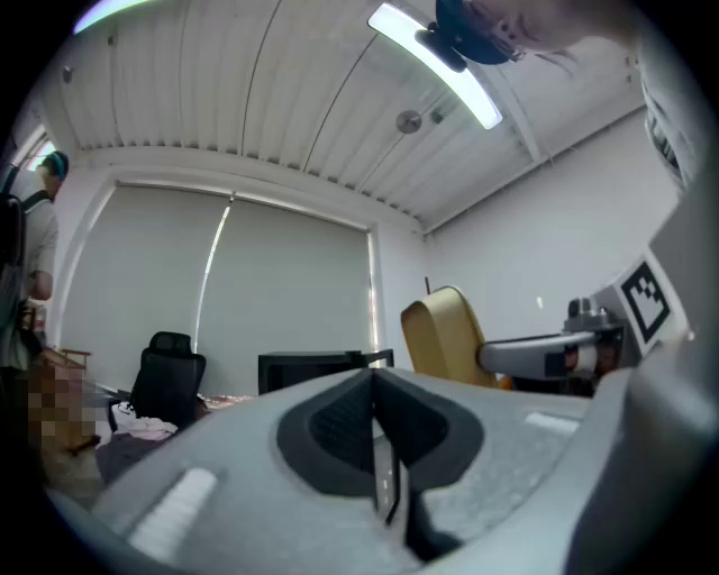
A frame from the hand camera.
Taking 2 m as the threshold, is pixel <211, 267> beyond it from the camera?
Yep.
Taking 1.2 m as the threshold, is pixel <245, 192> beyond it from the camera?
Yep.
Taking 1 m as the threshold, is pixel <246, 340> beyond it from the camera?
Yep.
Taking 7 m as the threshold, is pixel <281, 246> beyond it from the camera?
Nope.
